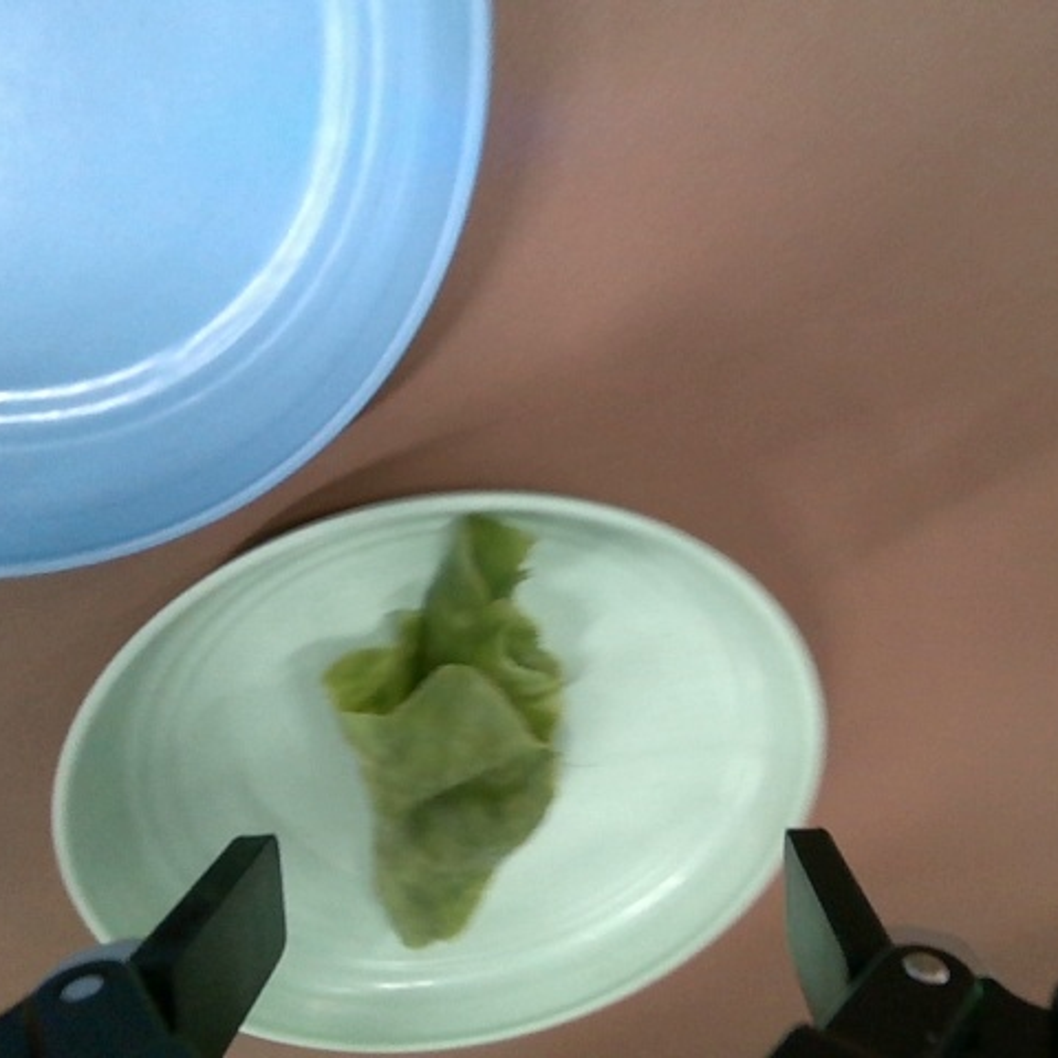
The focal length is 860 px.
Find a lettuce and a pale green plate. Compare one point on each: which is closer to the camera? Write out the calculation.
Lettuce: pixel (446, 739), depth ≈ 19.9 cm
Pale green plate: pixel (699, 730), depth ≈ 24.3 cm
Comparison: 19.9 < 24.3
Closer to the camera: lettuce
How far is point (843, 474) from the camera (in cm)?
23.1
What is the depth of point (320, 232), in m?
0.163
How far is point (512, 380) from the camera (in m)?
0.199
